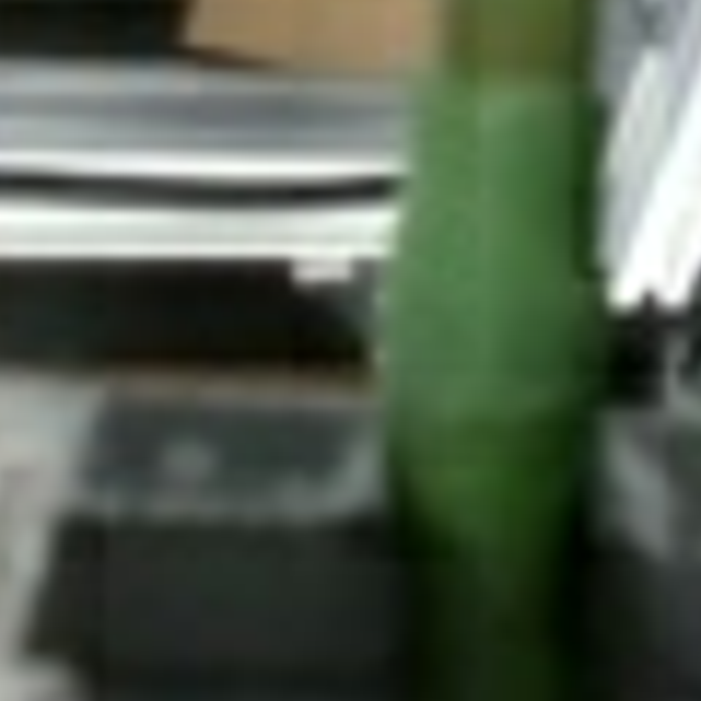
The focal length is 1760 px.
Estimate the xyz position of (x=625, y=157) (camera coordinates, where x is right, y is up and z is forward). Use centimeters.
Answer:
(8.2, 5.7, 52.2)

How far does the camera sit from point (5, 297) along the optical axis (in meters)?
1.629

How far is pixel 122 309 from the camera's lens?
163.9 cm

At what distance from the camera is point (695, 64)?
480 millimetres

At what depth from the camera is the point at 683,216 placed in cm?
52.2

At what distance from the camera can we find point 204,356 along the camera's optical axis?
1662 mm

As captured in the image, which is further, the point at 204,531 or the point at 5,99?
the point at 5,99

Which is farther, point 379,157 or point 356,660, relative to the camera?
point 379,157

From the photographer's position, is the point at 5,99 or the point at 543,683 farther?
the point at 5,99

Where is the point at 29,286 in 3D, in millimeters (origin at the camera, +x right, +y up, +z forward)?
(-294, 59, 1628)

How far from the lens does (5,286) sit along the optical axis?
5.334 ft

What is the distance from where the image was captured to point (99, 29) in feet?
4.976

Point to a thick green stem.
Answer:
[519, 262]

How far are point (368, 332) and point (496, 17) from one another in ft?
5.286

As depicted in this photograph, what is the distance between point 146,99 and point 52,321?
1028 mm

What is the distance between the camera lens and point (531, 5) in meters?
0.064

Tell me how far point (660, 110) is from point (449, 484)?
1.475ft
